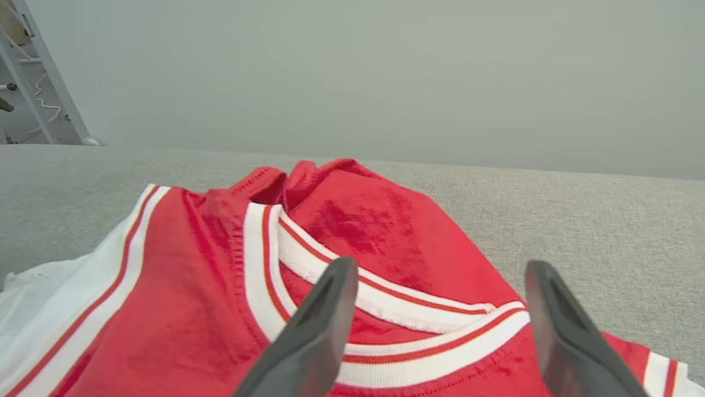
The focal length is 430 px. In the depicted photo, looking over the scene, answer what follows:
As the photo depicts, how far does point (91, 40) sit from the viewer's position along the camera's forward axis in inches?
29.49

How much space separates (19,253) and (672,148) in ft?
2.304

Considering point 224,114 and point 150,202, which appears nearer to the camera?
point 150,202

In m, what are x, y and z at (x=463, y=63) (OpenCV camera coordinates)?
(0.145, -0.178, 0.555)

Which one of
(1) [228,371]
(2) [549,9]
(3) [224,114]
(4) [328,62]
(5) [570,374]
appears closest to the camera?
(5) [570,374]

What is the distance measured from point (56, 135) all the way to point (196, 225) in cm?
155.5

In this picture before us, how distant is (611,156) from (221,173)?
1.634 feet

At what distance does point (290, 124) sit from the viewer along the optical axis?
0.701 metres

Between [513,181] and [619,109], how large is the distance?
259 mm

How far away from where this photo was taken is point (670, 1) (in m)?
0.437

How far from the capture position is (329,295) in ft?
0.300

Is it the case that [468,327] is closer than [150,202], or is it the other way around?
[468,327]

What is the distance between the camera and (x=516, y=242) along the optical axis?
29.1 cm

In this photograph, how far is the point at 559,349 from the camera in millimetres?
72

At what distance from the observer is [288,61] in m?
0.644

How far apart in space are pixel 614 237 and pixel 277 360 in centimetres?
29.5

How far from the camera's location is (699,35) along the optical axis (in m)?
0.441

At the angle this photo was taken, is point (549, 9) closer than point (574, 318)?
No

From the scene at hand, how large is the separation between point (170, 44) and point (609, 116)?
2.116 feet

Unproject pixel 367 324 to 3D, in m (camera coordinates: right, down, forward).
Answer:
(0.007, 0.065, 0.215)

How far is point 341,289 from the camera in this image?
93 millimetres

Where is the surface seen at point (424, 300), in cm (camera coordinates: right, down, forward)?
(3.8, 5.5, 22.1)

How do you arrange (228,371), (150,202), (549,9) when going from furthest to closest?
(549,9) > (150,202) > (228,371)
